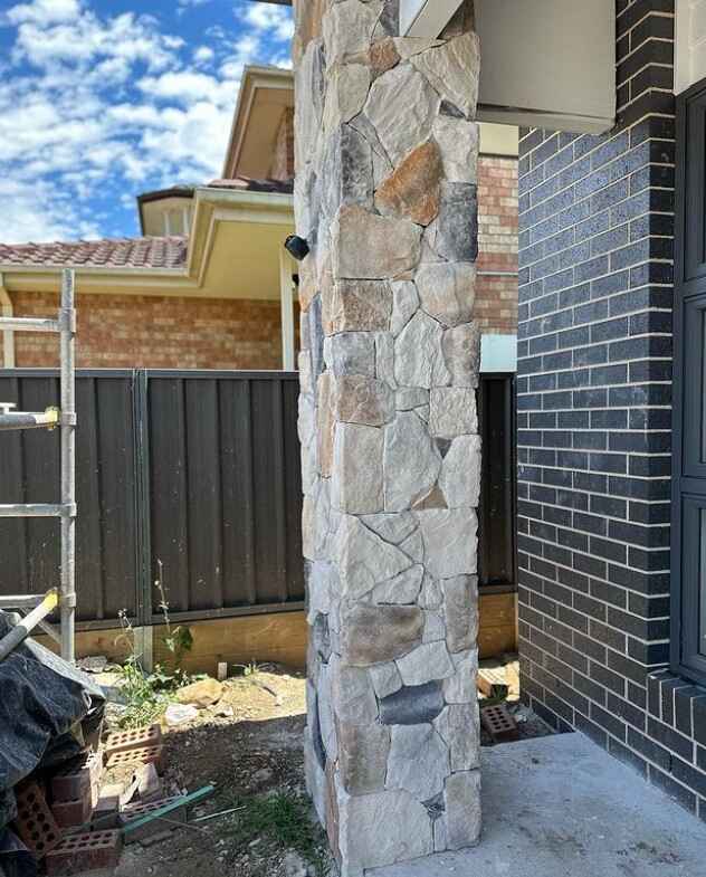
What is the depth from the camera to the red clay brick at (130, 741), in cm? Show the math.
Edges: (104, 744), (162, 732)
True size parallel to the image plane ~ 26.7 cm
Size in the image = sqrt((162 - 104)**2 + (744 - 732)**2) = 59 px
Focal length ~ 620 px
Distance = focal length * true size / size in the image = 620 * 26.7 / 59 = 280.6 cm
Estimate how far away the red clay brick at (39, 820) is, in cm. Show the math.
Edges: (21, 786), (48, 854)
True size parallel to the image plane ~ 25.2 cm
Size in the image = sqrt((48 - 21)**2 + (854 - 786)**2) = 73 px
Distance = focal length * true size / size in the image = 620 * 25.2 / 73 = 214.0 cm
